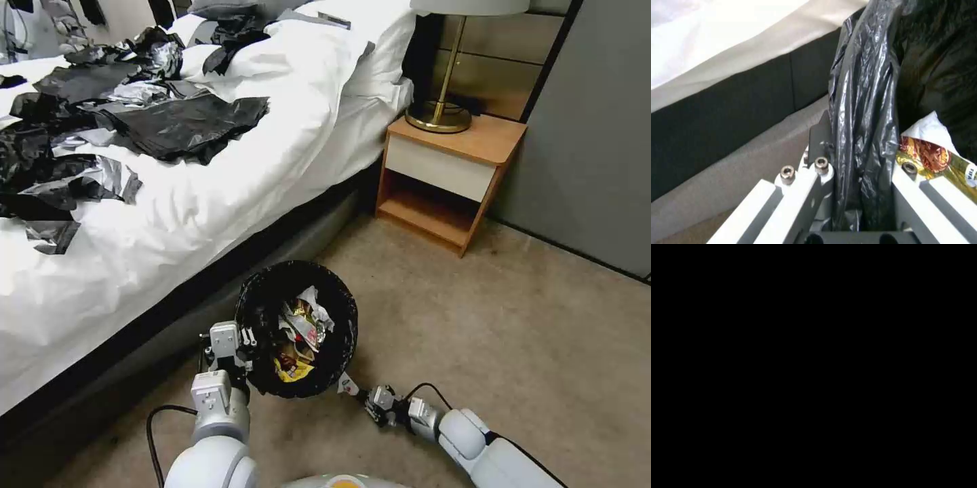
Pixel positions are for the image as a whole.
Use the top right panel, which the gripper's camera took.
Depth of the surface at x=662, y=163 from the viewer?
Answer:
around 0.249m
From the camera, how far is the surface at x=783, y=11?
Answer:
around 0.204m
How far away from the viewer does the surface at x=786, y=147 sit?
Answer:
around 0.369m
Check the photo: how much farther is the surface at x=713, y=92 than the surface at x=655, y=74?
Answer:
around 0.095m
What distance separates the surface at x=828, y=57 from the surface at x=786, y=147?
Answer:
around 0.180m
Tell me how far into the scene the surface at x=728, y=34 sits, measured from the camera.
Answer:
around 0.176m
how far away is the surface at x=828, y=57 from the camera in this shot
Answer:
around 0.374m
